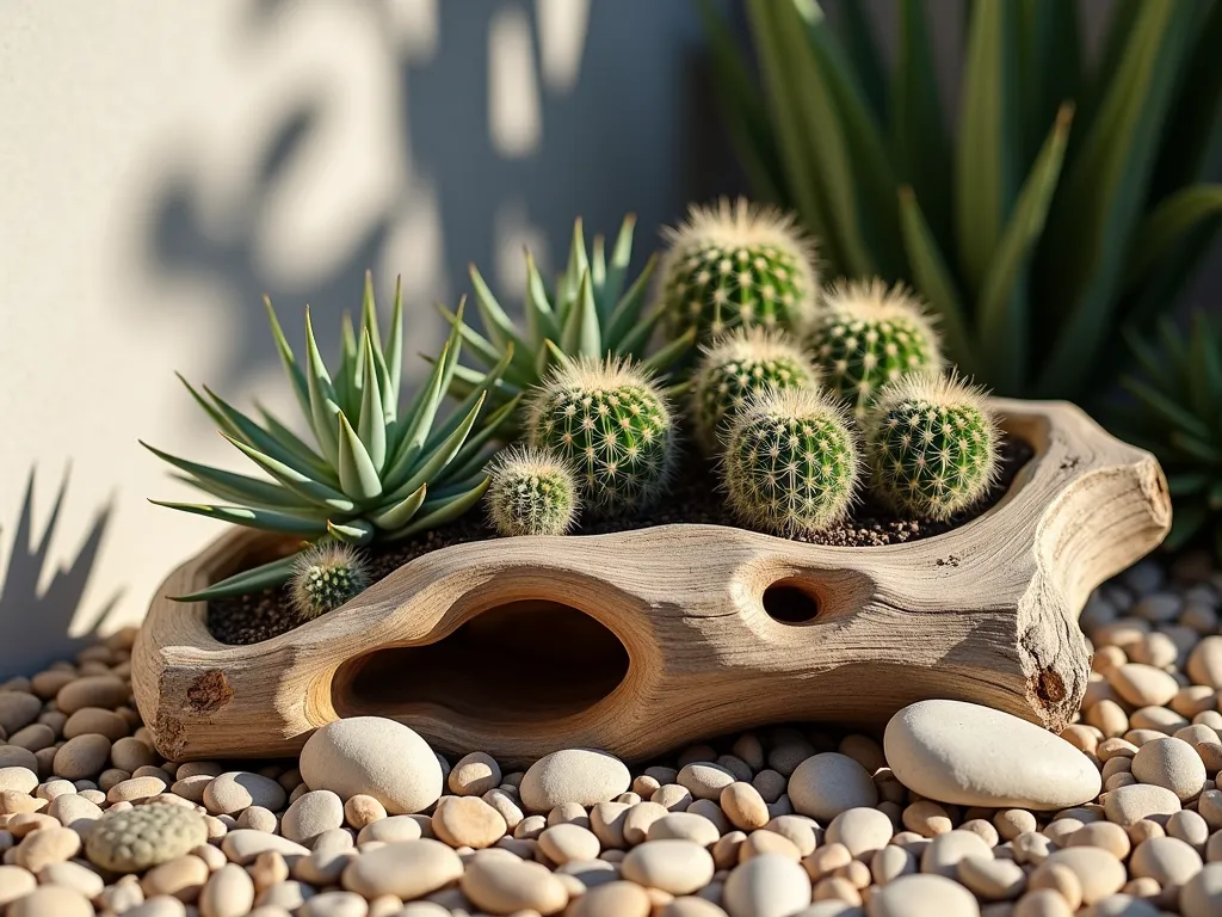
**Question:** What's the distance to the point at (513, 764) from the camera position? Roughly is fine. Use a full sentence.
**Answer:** The point at (513, 764) lies at roughly 30 in from the camera.

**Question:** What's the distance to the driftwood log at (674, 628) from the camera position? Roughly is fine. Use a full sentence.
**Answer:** The driftwood log at (674, 628) lies at roughly 29 in from the camera.

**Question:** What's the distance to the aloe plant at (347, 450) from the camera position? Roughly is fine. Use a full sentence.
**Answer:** The aloe plant at (347, 450) lies at roughly 30 in from the camera.

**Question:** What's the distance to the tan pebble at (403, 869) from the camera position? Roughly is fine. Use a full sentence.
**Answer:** The tan pebble at (403, 869) lies at roughly 26 in from the camera.

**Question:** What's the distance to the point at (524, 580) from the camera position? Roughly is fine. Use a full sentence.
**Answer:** The point at (524, 580) lies at roughly 29 in from the camera.

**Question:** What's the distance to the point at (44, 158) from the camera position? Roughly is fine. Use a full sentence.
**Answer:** The point at (44, 158) lies at roughly 32 in from the camera.

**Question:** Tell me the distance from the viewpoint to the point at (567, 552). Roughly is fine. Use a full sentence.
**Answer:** The range from the camera to the point at (567, 552) is 30 in.

